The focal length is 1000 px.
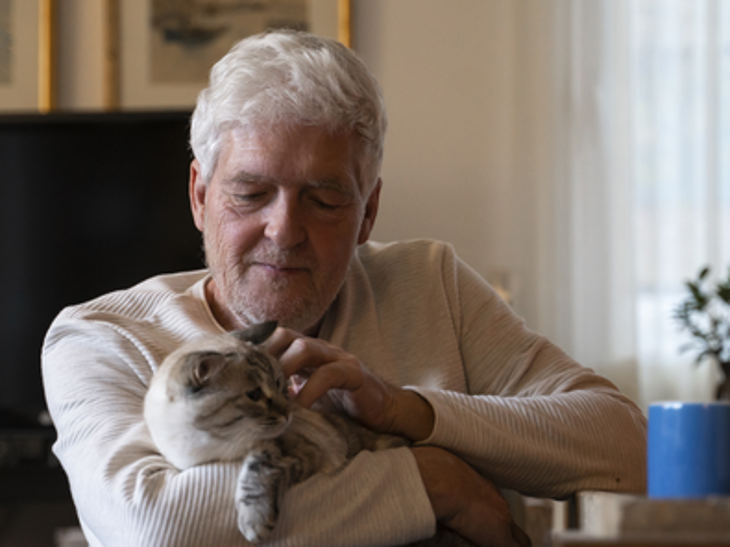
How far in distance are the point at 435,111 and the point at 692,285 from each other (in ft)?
3.10

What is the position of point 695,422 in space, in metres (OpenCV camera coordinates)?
(0.23, 0.10, 0.70)

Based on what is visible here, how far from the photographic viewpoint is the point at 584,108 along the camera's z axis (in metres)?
3.03

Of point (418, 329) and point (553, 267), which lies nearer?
point (418, 329)

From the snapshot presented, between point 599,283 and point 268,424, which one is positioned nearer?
point 268,424

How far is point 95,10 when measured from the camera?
10.3 ft

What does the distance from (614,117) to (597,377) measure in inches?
75.9

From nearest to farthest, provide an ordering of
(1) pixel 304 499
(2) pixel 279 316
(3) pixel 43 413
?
(1) pixel 304 499
(2) pixel 279 316
(3) pixel 43 413

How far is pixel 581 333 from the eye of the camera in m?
2.99

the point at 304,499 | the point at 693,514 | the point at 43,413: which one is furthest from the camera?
the point at 43,413

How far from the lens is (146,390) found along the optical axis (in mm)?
1130

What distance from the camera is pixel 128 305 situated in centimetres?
128

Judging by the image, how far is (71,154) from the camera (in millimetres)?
2848

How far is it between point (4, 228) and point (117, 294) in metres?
1.71

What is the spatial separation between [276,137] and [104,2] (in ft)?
7.19

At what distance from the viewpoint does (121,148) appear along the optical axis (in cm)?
284

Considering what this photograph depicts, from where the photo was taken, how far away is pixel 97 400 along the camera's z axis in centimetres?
107

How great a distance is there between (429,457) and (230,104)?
0.48 meters

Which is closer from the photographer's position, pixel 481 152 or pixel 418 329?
pixel 418 329

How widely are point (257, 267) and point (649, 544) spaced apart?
73 centimetres

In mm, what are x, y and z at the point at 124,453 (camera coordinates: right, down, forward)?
(-240, 180, 982)

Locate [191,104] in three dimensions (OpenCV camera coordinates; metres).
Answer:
(-0.54, -0.53, 3.10)

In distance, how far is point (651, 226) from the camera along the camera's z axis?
3020 mm
